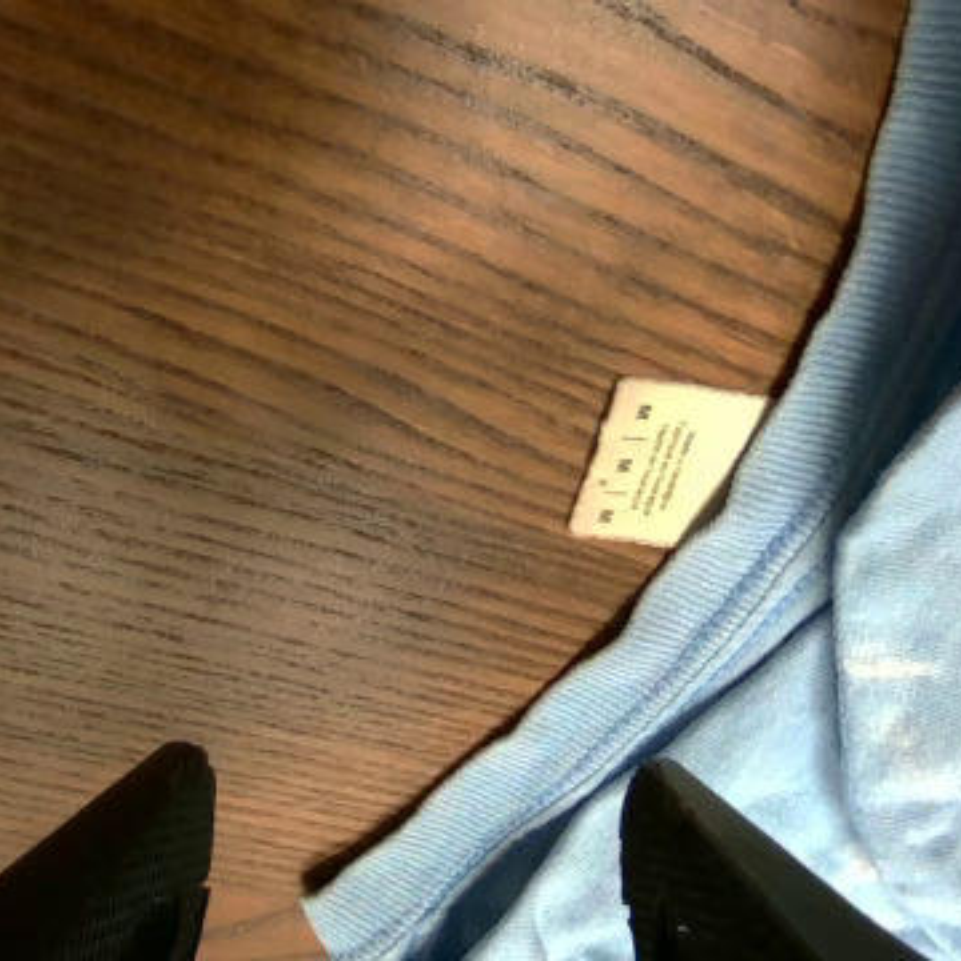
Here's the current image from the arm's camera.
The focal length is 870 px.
**Would the hand remain short of the blue fabric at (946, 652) following a 0.04 m forward move along its axis? (Y/N)**
Y

